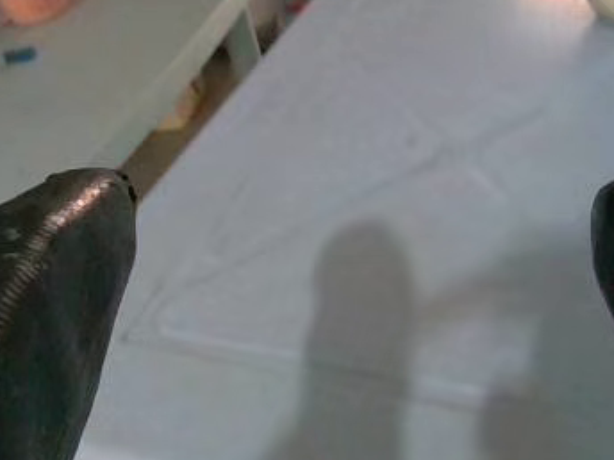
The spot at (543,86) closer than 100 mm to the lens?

No.

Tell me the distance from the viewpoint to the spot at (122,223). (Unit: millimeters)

Approx. 101 mm.

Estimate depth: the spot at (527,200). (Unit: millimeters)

Approx. 211 mm.

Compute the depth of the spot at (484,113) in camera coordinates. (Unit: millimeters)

Approx. 253 mm.

